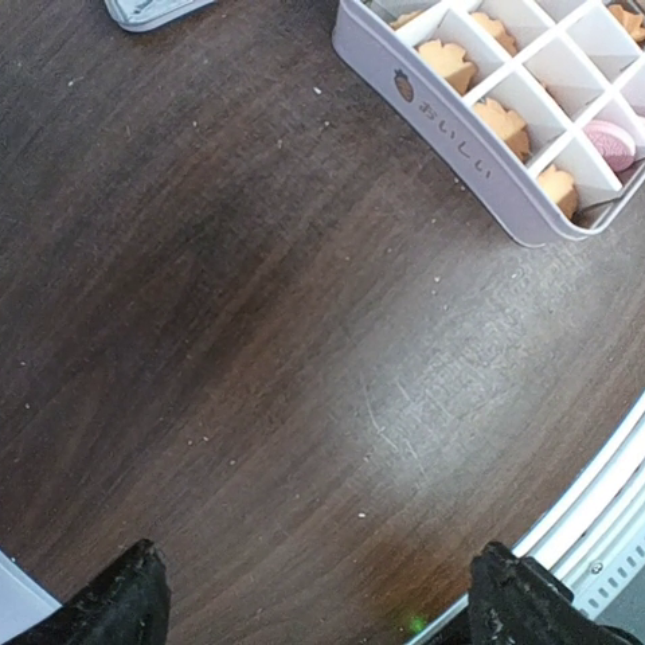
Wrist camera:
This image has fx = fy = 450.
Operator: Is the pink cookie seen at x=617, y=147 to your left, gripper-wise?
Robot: No.
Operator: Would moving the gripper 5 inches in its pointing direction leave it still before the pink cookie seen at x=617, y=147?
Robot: Yes.
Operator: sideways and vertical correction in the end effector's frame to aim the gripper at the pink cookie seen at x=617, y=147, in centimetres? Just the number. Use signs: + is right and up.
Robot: (16.7, 10.1)
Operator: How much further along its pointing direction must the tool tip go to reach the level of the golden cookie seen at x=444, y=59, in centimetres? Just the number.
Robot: 18.2
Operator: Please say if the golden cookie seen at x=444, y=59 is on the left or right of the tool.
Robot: right
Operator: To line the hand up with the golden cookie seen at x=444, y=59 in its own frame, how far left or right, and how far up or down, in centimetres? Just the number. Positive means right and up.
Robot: (6.5, 13.6)
